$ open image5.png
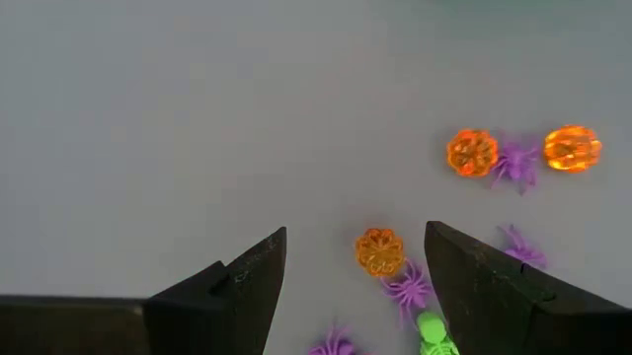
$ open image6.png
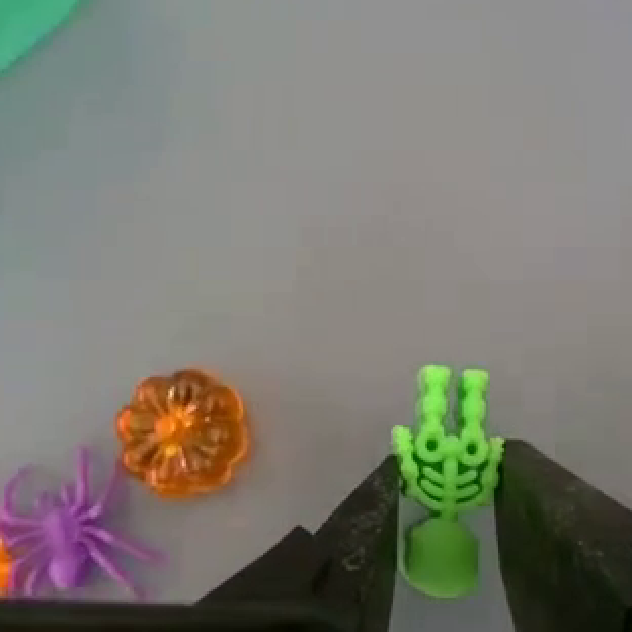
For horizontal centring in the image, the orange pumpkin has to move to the right.
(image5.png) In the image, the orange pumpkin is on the right.
